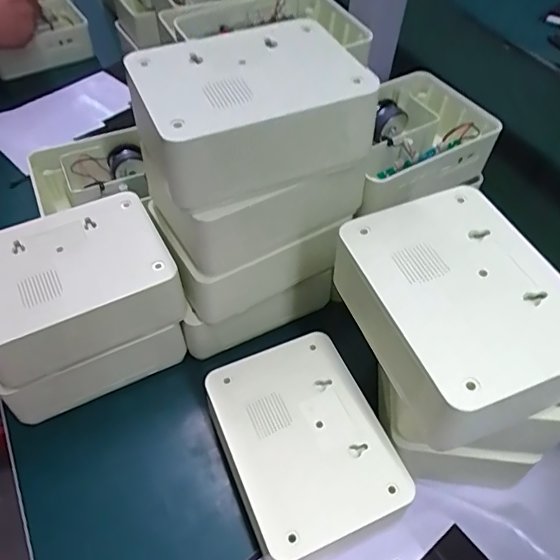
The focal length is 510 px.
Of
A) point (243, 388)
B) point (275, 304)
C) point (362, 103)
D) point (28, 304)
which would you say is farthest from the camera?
point (275, 304)

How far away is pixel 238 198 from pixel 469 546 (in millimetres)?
284

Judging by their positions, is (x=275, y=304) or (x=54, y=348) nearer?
(x=54, y=348)

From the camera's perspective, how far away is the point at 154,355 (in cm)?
41.3

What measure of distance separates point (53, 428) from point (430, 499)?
0.293 m

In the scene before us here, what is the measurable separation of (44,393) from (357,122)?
29.5 centimetres

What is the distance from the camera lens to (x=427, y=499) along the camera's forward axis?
14.29 inches

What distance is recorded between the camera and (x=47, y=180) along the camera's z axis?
469 mm

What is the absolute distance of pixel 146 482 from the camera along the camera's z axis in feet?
1.236

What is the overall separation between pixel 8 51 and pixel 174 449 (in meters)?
0.540

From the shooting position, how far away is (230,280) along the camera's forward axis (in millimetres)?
366

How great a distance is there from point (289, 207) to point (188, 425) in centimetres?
19.1

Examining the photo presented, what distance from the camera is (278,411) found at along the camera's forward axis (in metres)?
0.356

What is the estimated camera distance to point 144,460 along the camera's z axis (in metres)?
0.387

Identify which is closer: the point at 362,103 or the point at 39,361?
the point at 362,103

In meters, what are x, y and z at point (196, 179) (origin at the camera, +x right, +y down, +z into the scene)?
(-0.049, -0.059, 0.296)

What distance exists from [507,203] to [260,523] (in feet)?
2.458

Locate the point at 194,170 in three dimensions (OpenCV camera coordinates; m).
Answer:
(-0.049, -0.063, 0.291)

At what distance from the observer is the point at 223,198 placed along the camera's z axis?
0.315 meters

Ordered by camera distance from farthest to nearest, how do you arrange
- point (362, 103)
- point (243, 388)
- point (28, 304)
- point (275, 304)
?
1. point (275, 304)
2. point (243, 388)
3. point (28, 304)
4. point (362, 103)

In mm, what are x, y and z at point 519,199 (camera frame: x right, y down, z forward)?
(410, -137, 866)

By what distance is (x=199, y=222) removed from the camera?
0.320 metres
